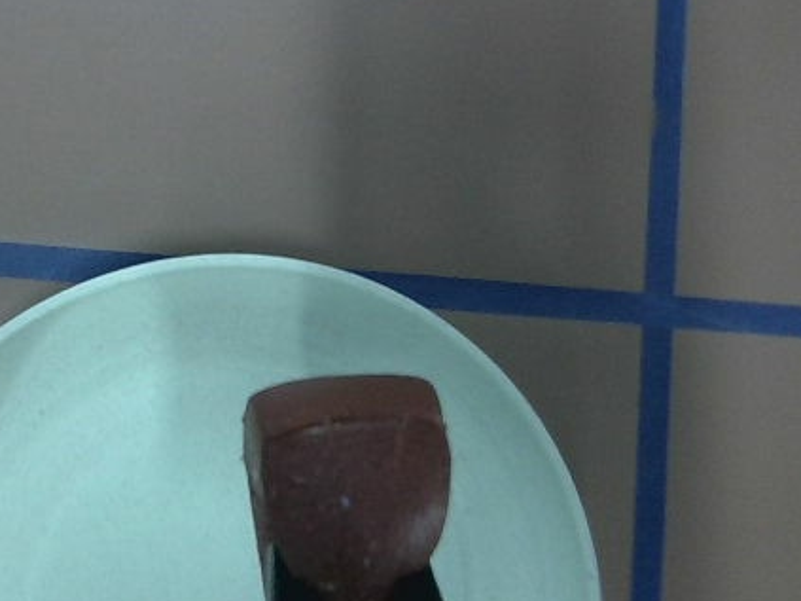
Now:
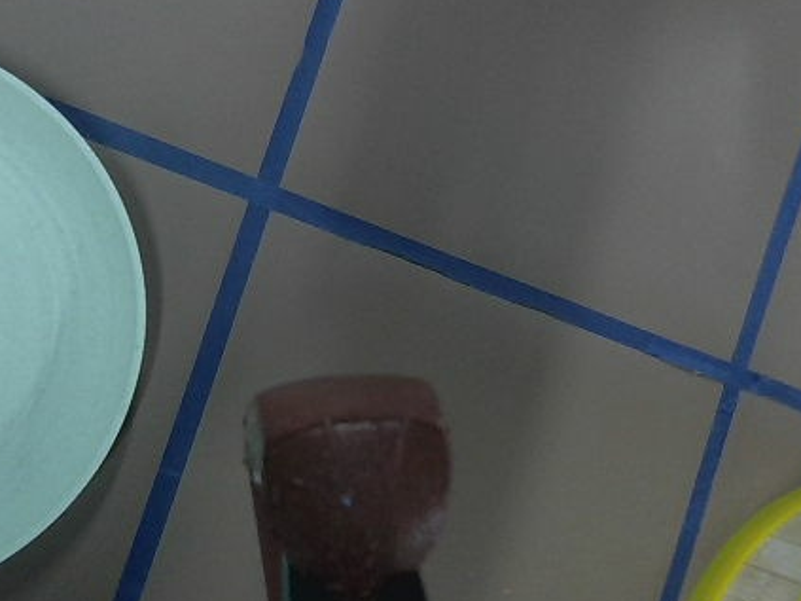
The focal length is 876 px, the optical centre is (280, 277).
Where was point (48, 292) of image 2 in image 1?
hidden
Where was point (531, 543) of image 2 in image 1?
out of view
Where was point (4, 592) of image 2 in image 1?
out of view
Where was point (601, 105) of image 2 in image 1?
out of view
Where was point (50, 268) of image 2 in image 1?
hidden
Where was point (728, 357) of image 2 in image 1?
out of view
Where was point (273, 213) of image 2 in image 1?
[672, 334]
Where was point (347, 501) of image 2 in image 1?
moved
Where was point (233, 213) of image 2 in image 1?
[623, 349]
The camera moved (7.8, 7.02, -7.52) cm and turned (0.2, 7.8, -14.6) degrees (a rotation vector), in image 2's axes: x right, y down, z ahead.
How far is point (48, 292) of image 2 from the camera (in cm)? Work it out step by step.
Match in image 1: hidden, so can't triangulate
Depth by eye ≈ 33.2 cm
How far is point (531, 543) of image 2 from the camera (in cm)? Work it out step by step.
Match in image 1: out of view, so can't triangulate
Depth by eye ≈ 38.8 cm
